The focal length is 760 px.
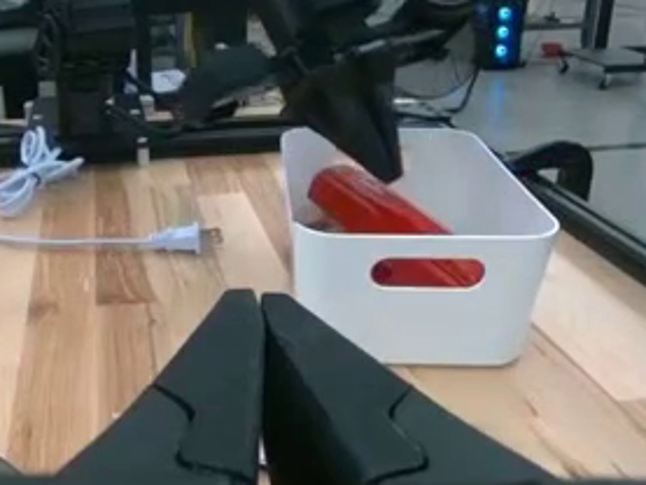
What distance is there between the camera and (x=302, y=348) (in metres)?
0.087

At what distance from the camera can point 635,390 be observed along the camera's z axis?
1.425 ft

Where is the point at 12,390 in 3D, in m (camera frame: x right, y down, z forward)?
(-0.164, 0.079, 0.388)

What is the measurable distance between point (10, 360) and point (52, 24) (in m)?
0.370

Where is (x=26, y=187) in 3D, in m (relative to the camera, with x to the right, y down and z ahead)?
(-0.242, -0.044, 0.596)

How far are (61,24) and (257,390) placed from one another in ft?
2.139

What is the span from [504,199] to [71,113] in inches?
16.18

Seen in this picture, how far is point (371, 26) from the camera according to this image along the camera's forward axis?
1.505 ft

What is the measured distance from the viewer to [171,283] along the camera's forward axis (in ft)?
1.671

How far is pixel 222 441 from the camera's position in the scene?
6.5 centimetres

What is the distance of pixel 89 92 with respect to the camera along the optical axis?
699 millimetres

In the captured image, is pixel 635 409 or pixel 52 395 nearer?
pixel 52 395

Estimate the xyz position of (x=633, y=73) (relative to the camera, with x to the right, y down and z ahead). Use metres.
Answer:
(1.907, -1.069, 5.114)

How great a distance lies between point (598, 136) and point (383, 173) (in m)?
3.809

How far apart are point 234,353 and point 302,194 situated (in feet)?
1.580

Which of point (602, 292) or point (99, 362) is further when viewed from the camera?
point (602, 292)

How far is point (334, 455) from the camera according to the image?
70 mm

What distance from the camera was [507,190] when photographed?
1.625ft

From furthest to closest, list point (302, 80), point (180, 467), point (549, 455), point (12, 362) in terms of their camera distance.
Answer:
point (302, 80) → point (12, 362) → point (549, 455) → point (180, 467)

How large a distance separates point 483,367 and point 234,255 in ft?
0.638

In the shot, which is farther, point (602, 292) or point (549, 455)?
point (602, 292)

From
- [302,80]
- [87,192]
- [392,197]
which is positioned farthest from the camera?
[87,192]

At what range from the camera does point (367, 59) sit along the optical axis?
0.452 m
